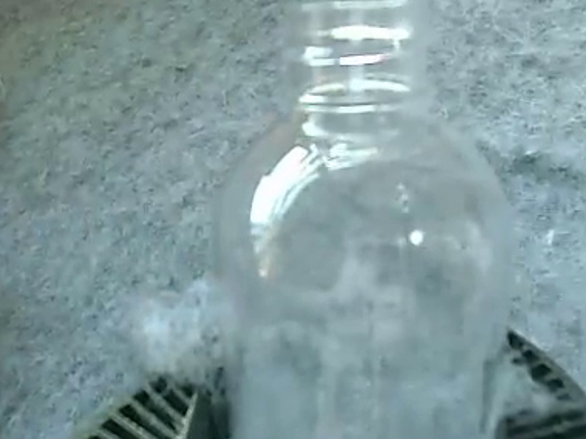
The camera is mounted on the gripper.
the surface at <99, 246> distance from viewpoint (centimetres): 24.9
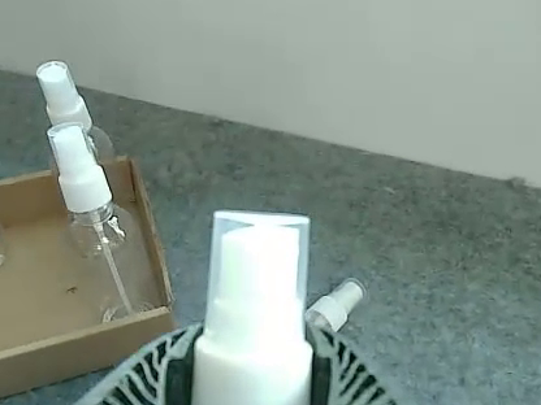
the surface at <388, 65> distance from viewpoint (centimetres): 45.2
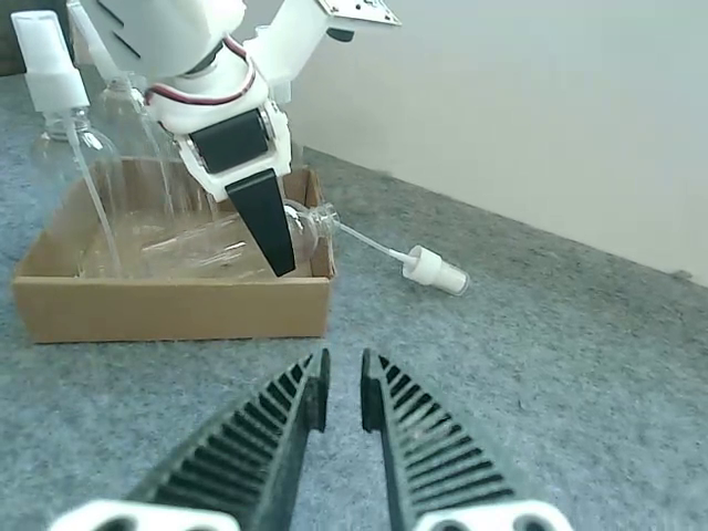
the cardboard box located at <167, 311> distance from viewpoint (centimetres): 25.4
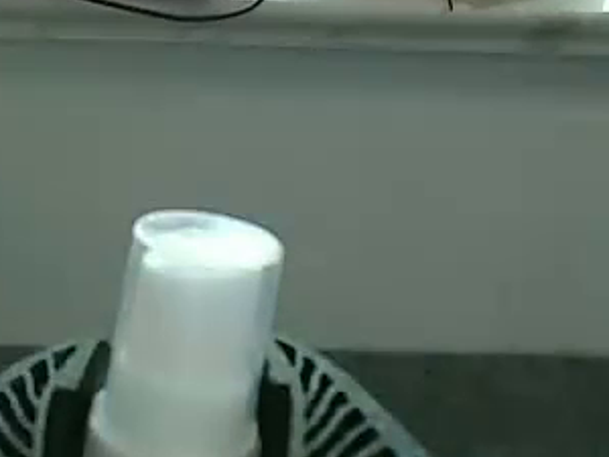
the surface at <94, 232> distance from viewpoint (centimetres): 56.4
